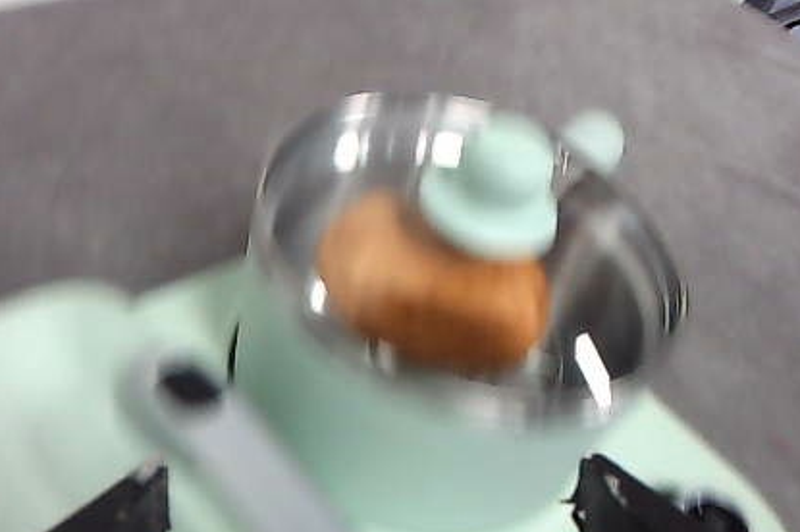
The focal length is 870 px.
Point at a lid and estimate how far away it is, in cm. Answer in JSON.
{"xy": [504, 184], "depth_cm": 28.3}
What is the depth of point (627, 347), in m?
0.318
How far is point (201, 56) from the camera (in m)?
0.597
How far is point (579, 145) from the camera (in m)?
0.412
